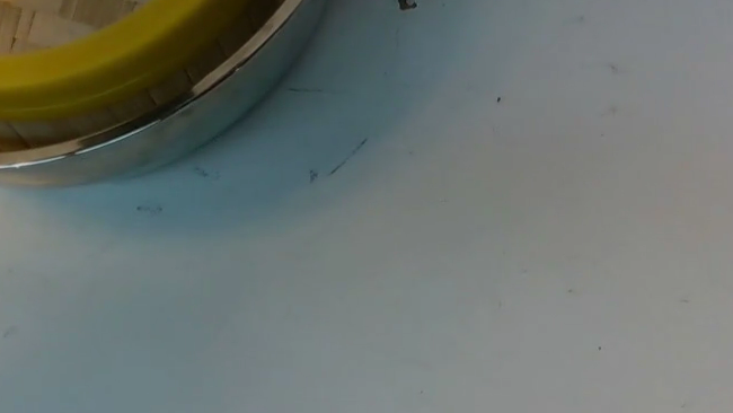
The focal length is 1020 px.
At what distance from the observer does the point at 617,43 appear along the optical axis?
17.51 inches

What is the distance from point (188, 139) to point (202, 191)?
4.4 cm

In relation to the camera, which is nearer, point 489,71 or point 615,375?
point 615,375

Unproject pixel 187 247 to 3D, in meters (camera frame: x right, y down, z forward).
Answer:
(-0.076, 0.017, 0.433)

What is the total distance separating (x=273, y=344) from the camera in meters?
0.407

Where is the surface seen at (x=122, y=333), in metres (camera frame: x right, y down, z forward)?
(-0.102, 0.053, 0.420)

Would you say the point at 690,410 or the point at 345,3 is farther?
the point at 345,3

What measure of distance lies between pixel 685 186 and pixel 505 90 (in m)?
0.083

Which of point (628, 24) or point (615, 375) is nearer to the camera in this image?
point (615, 375)

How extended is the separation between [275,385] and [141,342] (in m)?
0.062

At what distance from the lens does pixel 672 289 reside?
393 millimetres

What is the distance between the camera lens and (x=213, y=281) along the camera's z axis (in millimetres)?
424

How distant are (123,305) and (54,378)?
0.136ft

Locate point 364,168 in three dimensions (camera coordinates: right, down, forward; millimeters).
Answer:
(-1, -16, 437)

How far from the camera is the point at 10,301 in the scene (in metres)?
0.435

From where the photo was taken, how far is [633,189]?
413 mm

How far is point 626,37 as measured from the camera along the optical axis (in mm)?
445

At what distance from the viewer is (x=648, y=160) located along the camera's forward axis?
418mm

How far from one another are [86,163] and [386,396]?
0.143 metres

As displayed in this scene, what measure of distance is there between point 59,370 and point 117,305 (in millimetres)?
36

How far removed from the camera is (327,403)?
1.289 feet
